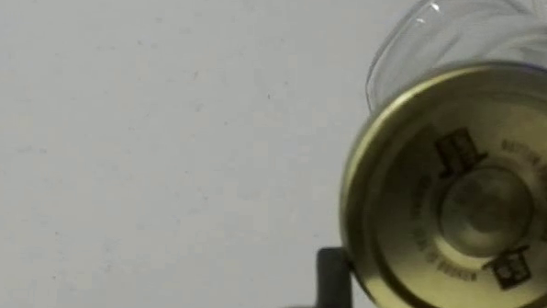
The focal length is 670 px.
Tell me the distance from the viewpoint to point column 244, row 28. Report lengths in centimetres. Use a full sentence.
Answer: Point column 244, row 28 appears at a camera distance of 32.6 cm.
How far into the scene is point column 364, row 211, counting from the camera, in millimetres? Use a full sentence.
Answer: Point column 364, row 211 lies at roughly 152 mm from the camera.
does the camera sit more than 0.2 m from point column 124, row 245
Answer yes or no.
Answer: Yes.
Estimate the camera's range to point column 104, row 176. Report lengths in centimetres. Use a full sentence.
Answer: In camera coordinates, point column 104, row 176 has a depth of 35.8 cm.
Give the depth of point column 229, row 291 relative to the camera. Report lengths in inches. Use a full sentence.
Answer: The z-distance from the camera to point column 229, row 291 is 14.9 in.
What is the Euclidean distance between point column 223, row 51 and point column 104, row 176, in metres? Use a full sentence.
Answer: The vector from point column 223, row 51 to point column 104, row 176 has a length of 0.091 m.
